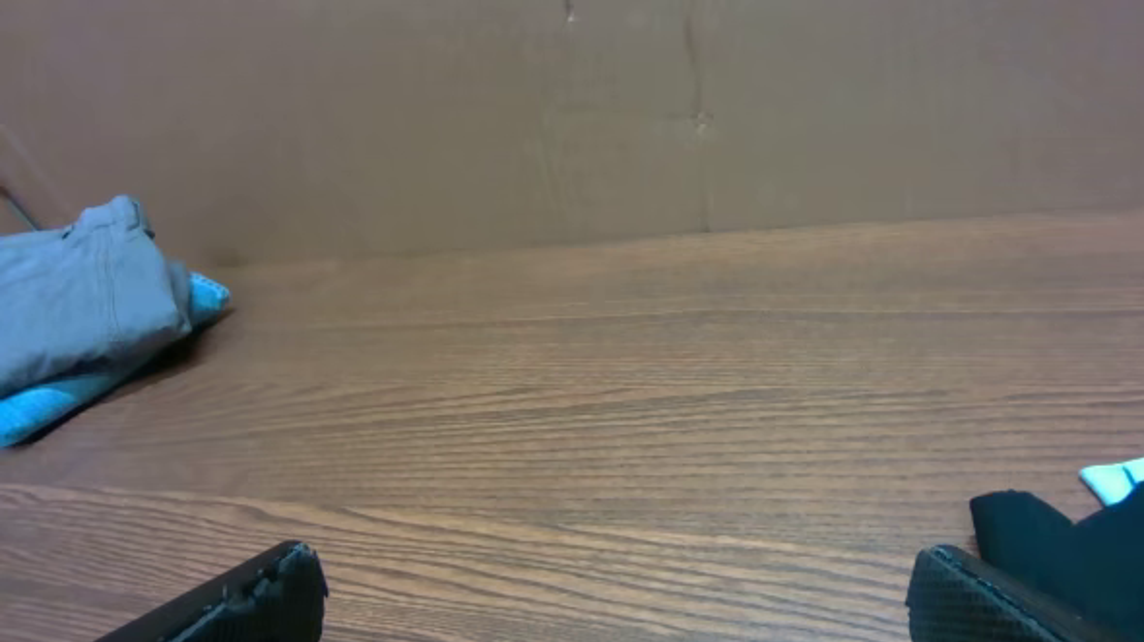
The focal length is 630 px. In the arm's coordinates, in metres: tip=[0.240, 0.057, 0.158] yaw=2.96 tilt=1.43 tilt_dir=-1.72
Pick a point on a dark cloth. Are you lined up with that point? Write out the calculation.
Dark cloth: pixel (1139, 565)
Going straight down, the gripper lands: below the picture
Gap right in the picture ≈ 0.179 m
Gap up in the picture ≈ 0.099 m
Picture right, in the arm's axes = (cos(yaw), sin(yaw)) = (cos(2.96), sin(2.96)) = (-0.984, 0.181)
Picture up, in the arm's axes = (-sin(yaw), cos(yaw)) = (-0.181, -0.984)
Move = gap right × picture right + gap up × picture up = 0.179 × (-0.984, 0.181) + 0.099 × (-0.181, -0.984) = (-0.194, -0.065) m
New position = tip + move = (0.240, 0.057) + (-0.194, -0.065) = (0.046, -0.008) m
Distance to move = √((-0.194)² + (-0.065)²) = 0.205 m
Lined up (within 0.02 m)? 0.205 ≥ 0.02, so no
